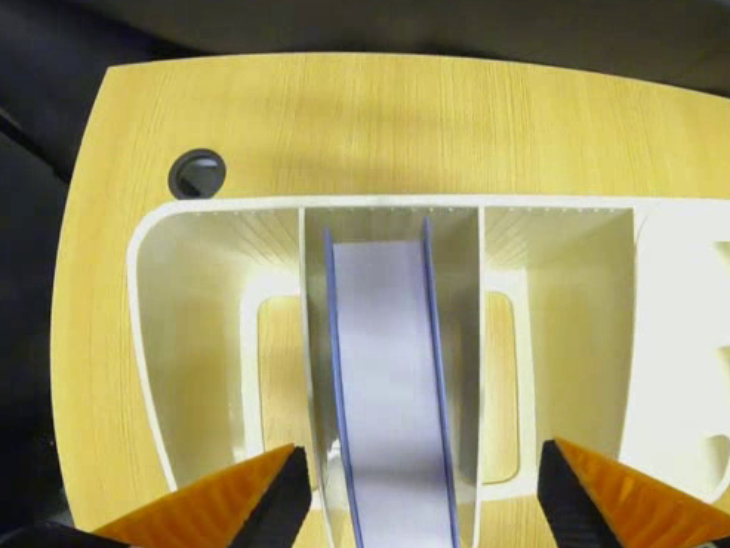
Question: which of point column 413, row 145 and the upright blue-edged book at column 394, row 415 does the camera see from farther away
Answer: Point column 413, row 145 is further away.

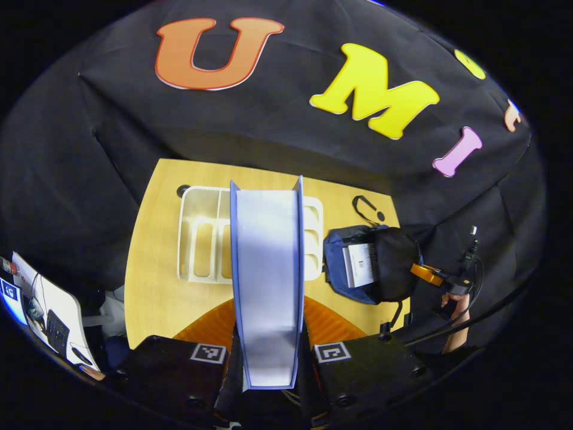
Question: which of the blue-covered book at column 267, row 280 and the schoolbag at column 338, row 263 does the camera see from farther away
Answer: The schoolbag is further away.

